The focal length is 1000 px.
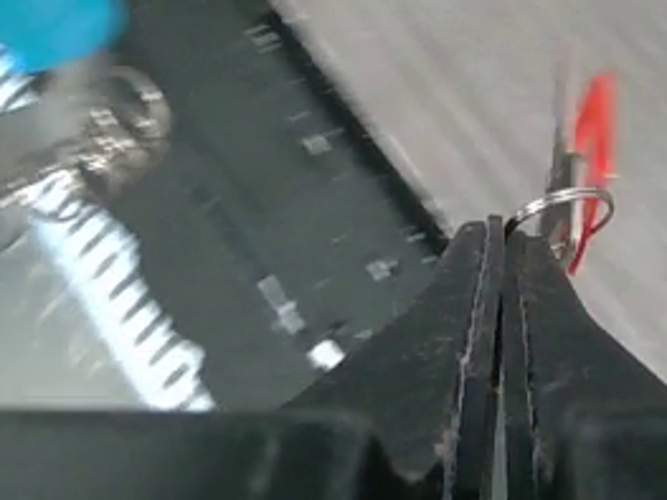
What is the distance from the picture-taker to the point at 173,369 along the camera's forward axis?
0.409 m

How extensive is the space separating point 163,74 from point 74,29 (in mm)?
206

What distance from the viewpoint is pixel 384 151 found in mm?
371

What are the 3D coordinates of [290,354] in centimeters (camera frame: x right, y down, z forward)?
(-1.5, 3.8, 38.6)

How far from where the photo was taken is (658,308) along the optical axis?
323 millimetres

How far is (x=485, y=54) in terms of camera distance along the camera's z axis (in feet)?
1.158

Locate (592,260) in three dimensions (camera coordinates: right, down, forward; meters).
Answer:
(0.088, 0.004, 0.333)

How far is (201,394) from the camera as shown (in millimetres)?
403

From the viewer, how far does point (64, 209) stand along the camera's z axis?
0.435 meters

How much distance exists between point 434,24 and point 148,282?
0.505 ft

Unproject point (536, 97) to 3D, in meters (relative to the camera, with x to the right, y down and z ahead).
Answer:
(0.071, -0.054, 0.344)

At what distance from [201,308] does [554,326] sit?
312mm

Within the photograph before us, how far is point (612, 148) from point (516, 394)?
10.28 inches

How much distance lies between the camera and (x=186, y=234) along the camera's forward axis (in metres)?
0.408

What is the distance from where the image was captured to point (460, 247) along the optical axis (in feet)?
0.436

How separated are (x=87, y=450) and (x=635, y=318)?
310 millimetres

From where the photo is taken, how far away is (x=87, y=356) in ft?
1.404
